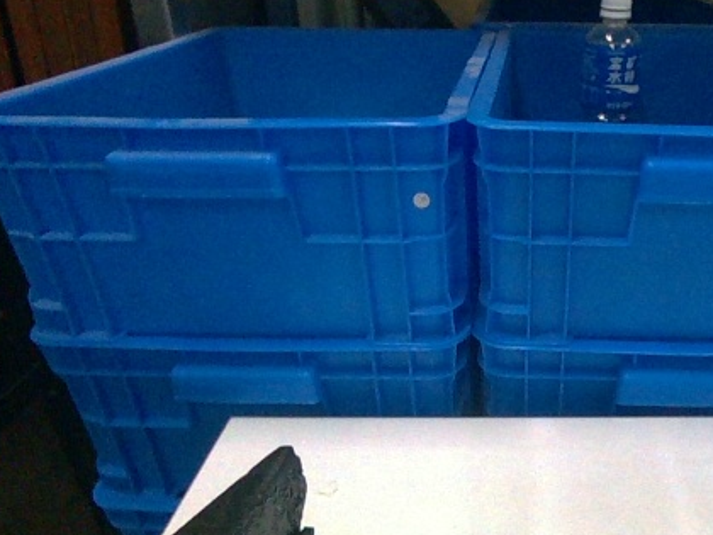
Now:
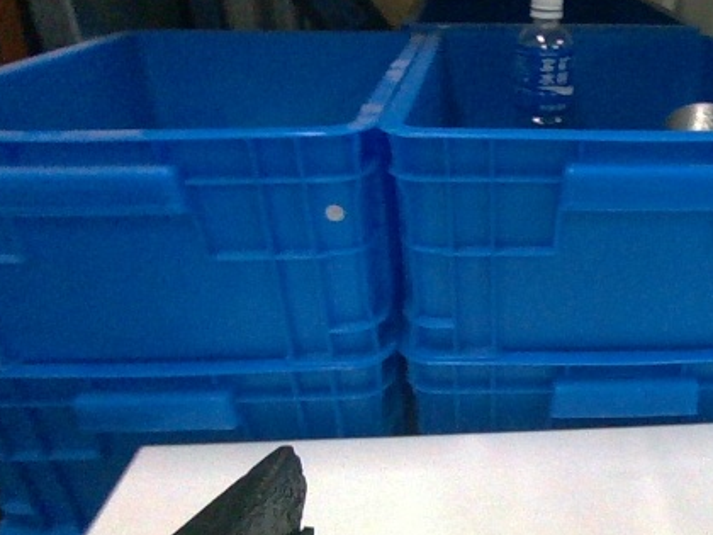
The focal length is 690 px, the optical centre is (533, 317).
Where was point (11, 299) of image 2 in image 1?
[120, 275]
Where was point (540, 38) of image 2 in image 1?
[608, 37]
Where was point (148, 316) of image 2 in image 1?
[243, 294]
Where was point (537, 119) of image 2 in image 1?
[602, 116]
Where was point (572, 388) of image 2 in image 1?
[639, 376]
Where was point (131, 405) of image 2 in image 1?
[223, 377]
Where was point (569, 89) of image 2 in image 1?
[635, 87]
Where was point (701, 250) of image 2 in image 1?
out of view
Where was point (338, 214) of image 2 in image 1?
[425, 202]
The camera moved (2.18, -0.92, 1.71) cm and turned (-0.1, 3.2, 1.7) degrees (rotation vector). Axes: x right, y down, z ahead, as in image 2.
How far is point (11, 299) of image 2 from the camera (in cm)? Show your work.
Same point in image 1: (120, 275)
Lens distortion: small
Corrected for the turn = (120, 275) rotated by (0.1, -3.2, -1.7) degrees = (65, 286)
Parallax in x = 65 - 11 = 54 px
Pixels from centre = 65 - 533 = -468 px
Depth = (focal length * move right - pixels from centre * move ahead) / parallax = (690 * 2.18 - (-468) * 1.71) / 54 = (1504.2 - (-800.28)) / 54 = 2304.48 / 54 = 42.7 cm
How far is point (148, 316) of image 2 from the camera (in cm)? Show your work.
Same point in image 1: (243, 294)
Lens distortion: small
Corrected for the turn = (243, 294) rotated by (0.1, -3.2, -1.7) degrees = (196, 302)
Parallax in x = 196 - 148 = 48 px
Pixels from centre = 196 - 533 = -337 px
Depth = (focal length * move right - pixels from centre * move ahead) / parallax = (690 * 2.18 - (-337) * 1.71) / 48 = (1504.2 - (-576.27)) / 48 = 2080.47 / 48 = 43.3 cm
